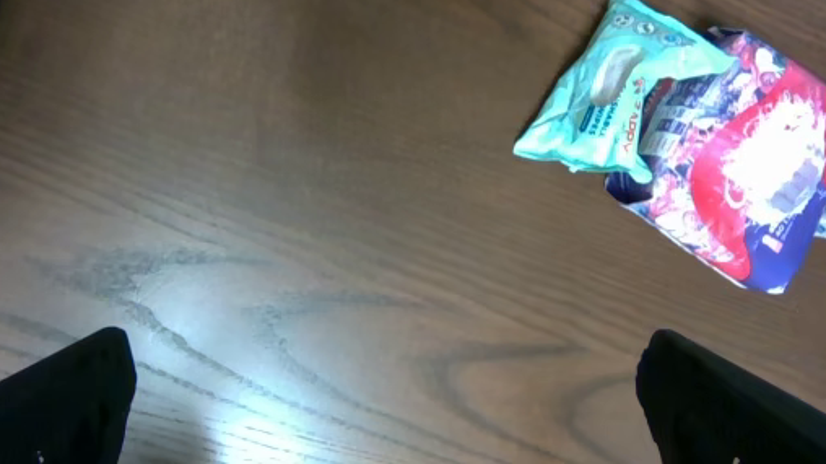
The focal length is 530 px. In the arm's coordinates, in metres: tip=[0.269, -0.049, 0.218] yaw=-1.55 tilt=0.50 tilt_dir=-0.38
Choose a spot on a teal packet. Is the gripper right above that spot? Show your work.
Teal packet: pixel (644, 49)
Going straight down, the gripper lands at: (304, 227)
Gap right in the picture ≈ 0.192 m
Gap up in the picture ≈ 0.107 m
Picture right, in the arm's axes = (cos(yaw), sin(yaw)) = (cos(-1.55), sin(-1.55)) = (0.021, -1.000)
Picture up, in the arm's axes = (-sin(yaw), cos(yaw)) = (1.000, 0.021)
Move = gap right × picture right + gap up × picture up = 0.192 × (0.021, -1.000) + 0.107 × (1.000, 0.021) = (0.111, -0.190) m
Target = tip + move = (0.269, -0.049) + (0.111, -0.190) = (0.380, -0.239) m
Distance to move = √(0.111² + (-0.190)²) = 0.220 m
Lined up (within 0.02 m)? 0.220 ≥ 0.02, so no
